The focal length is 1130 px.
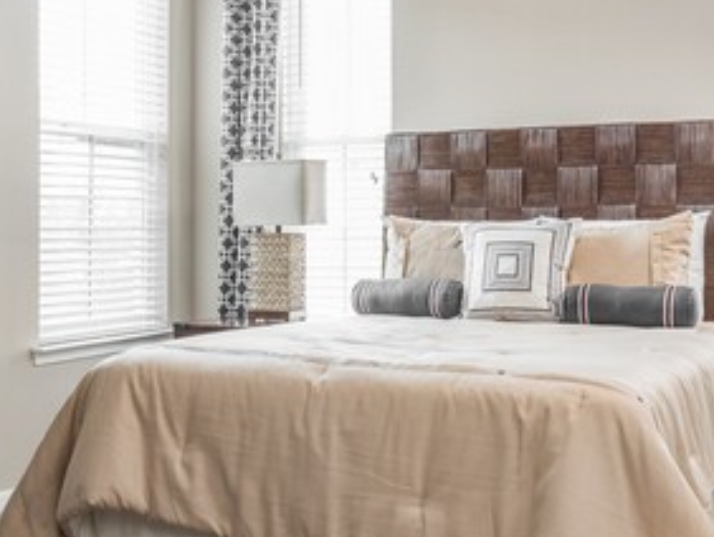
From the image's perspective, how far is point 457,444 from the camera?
9.04 ft

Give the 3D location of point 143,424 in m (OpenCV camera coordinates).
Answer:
(-0.59, 0.43, 3.17)

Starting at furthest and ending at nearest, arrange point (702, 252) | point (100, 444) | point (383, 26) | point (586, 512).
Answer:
point (383, 26), point (702, 252), point (100, 444), point (586, 512)

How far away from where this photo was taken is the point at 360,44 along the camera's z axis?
5.39m

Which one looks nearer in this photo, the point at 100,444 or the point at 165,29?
the point at 100,444

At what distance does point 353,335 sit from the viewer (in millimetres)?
3758

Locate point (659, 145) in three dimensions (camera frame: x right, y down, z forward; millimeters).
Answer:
(1244, -506, 4588)

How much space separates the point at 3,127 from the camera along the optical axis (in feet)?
15.3

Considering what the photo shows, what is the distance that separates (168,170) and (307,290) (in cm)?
92

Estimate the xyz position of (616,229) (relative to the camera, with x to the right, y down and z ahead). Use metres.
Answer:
(1.00, -0.15, 4.34)

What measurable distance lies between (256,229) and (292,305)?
1.64 ft

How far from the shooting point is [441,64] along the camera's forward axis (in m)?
5.17

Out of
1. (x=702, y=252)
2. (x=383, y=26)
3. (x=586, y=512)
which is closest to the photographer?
(x=586, y=512)

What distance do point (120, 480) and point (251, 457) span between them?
40cm

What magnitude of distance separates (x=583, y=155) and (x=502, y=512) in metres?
2.39

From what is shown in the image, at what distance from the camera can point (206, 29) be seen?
5753 millimetres

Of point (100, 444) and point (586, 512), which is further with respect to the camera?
point (100, 444)

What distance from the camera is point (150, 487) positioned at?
10.3 ft

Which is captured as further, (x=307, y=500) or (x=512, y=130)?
(x=512, y=130)

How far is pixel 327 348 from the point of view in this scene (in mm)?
3344

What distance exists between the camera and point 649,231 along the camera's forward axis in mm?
4274

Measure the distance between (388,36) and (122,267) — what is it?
65.7 inches

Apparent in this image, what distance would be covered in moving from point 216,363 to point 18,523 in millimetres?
763
